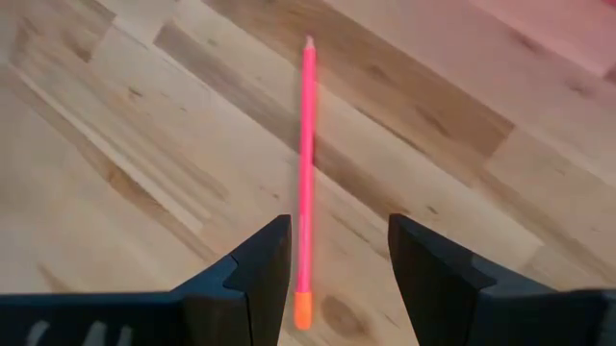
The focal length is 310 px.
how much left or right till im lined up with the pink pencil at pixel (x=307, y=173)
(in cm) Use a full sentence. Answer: The TCP must translate sideways to align with the pink pencil at pixel (x=307, y=173), by 1.4 cm left.
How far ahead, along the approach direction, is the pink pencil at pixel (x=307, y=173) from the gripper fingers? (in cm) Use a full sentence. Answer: Moving straight along its axis, the tool tip reaches the level of the pink pencil at pixel (x=307, y=173) after 9.0 cm.
